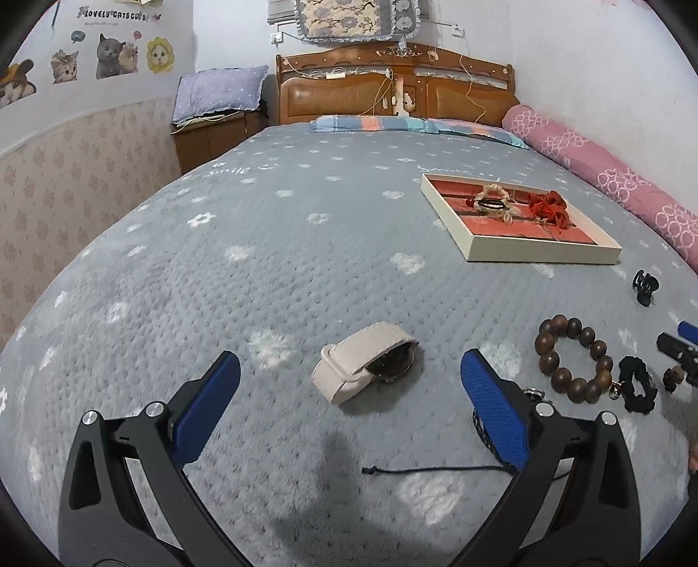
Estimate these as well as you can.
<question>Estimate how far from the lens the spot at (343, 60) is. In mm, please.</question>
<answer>1447 mm.</answer>
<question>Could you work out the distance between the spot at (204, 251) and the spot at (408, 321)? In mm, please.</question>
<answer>267 mm.</answer>
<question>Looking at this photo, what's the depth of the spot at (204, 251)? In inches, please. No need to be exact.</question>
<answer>12 in.</answer>
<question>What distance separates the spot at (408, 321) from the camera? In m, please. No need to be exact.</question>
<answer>0.23 m.</answer>
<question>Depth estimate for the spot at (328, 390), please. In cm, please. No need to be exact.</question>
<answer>15 cm.</answer>
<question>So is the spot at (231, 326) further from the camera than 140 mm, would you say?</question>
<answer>Yes.</answer>
